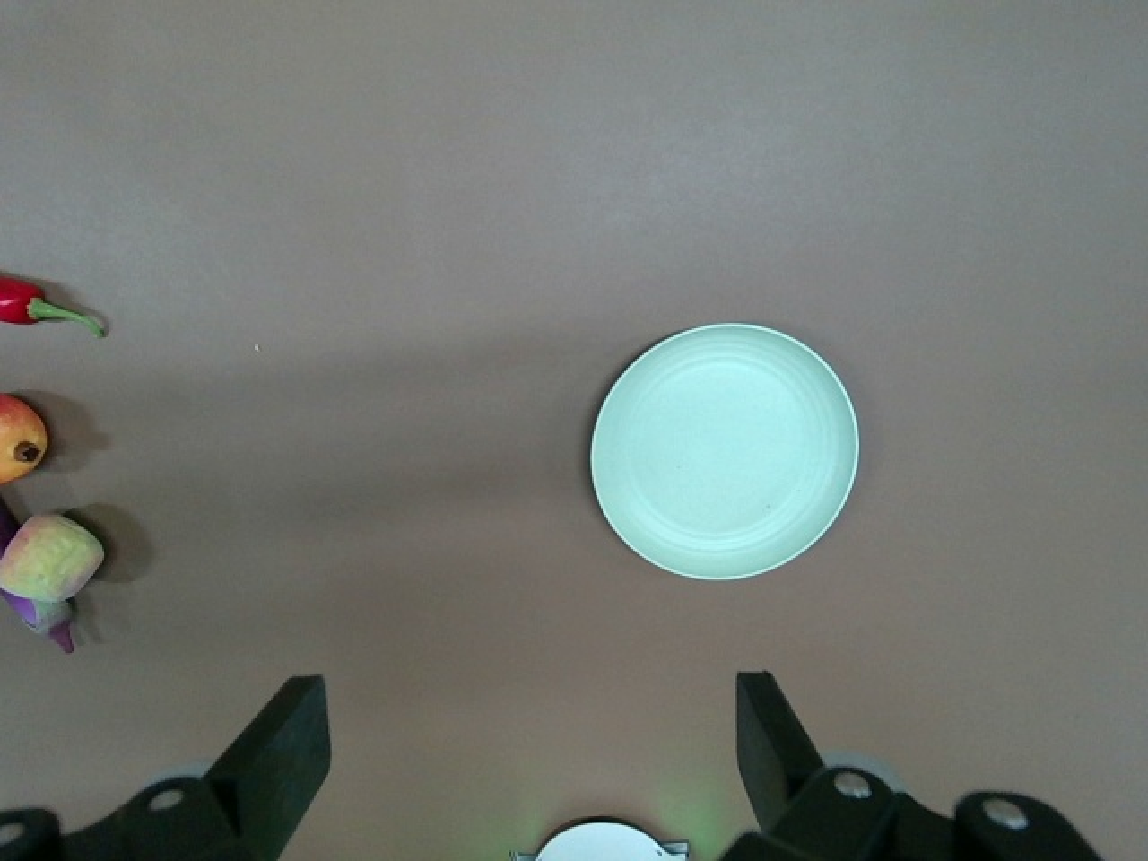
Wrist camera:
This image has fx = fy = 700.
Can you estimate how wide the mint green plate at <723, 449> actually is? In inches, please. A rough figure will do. 9 in
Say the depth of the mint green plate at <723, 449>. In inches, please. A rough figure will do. 23 in
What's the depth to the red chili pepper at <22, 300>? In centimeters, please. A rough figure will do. 56 cm
